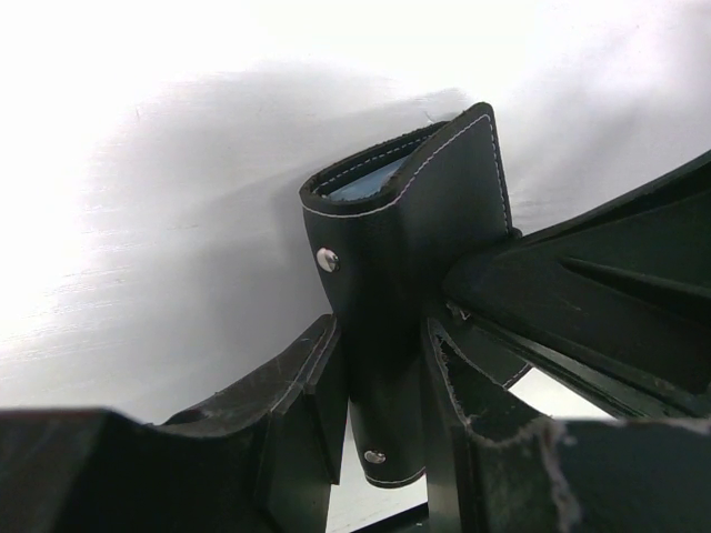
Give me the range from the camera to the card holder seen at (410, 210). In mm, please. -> Close to 125 millimetres.
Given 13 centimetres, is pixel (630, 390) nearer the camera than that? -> Yes.
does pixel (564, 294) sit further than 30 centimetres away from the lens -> No.
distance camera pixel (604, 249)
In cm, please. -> Roughly 11.7 centimetres.
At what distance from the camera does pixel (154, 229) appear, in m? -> Around 0.135 metres.
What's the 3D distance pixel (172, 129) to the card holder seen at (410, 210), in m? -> Estimated: 0.065 metres.
